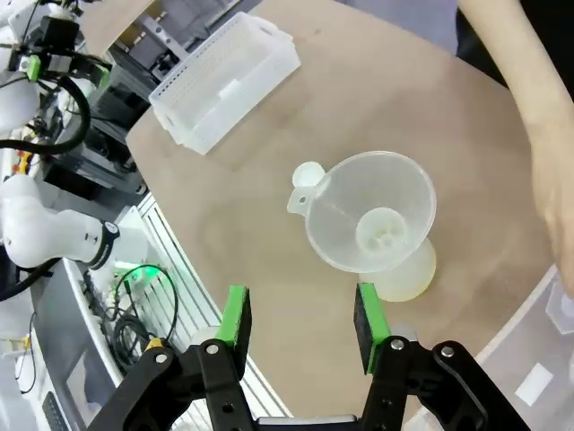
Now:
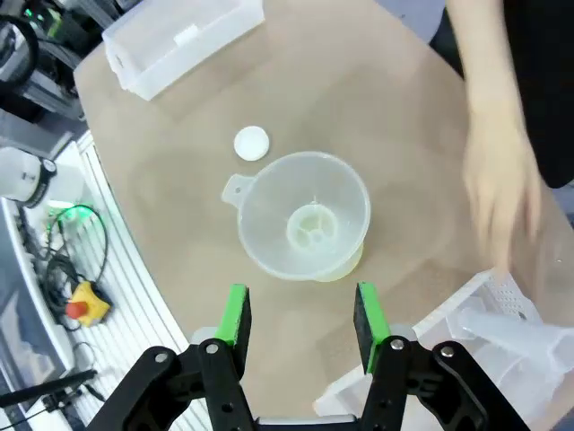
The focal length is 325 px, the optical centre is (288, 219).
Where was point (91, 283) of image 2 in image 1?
[161, 339]
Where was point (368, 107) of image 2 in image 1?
[413, 126]
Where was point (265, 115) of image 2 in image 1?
[317, 151]
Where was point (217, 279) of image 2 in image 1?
[290, 317]
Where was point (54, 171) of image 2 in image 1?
[116, 233]
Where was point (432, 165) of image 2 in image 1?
[486, 169]
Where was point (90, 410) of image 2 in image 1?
out of view
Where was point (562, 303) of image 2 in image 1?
out of view
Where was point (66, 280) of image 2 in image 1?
[136, 339]
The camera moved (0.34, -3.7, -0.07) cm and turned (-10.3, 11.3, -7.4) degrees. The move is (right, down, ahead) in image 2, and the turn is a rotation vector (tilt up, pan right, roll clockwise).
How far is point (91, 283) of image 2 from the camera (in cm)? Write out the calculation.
Same point in image 1: (161, 339)
Lens distortion: too large to triangulate
Estimated depth: about 63.8 cm
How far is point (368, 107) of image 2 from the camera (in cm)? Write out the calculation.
Same point in image 1: (413, 126)
Lens distortion: too large to triangulate
Estimated depth: about 46.8 cm
